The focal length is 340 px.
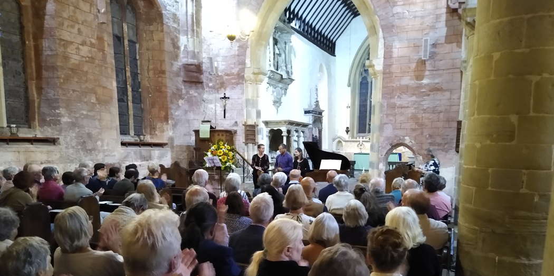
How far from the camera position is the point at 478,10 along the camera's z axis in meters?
2.70

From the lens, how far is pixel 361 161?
15172mm

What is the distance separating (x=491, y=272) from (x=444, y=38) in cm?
752

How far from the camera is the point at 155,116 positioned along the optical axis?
10.2 m

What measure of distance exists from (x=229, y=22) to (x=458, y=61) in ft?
22.7

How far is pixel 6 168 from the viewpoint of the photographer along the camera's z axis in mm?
4609

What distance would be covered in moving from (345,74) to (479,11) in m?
19.4

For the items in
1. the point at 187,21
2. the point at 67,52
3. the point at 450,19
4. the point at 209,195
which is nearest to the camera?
the point at 209,195

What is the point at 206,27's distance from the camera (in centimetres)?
1121

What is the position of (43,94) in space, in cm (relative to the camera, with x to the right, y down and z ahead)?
(-483, -90, 694)

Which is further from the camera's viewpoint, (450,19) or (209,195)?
(450,19)

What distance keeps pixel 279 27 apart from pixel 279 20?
33cm

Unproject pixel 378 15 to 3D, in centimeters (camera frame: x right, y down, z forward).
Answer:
(282, -342, 934)

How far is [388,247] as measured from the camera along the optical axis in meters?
1.62

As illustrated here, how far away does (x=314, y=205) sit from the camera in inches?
141

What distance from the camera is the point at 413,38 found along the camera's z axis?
29.3ft

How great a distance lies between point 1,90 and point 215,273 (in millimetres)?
7108

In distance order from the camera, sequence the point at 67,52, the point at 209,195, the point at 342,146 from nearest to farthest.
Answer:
the point at 209,195 < the point at 67,52 < the point at 342,146

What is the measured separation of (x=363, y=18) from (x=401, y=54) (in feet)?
5.64

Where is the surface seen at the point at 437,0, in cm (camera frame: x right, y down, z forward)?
(415, -355, 869)

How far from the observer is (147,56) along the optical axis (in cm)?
1004

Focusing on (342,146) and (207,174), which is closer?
(207,174)

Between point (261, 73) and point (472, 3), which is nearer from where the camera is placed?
point (472, 3)
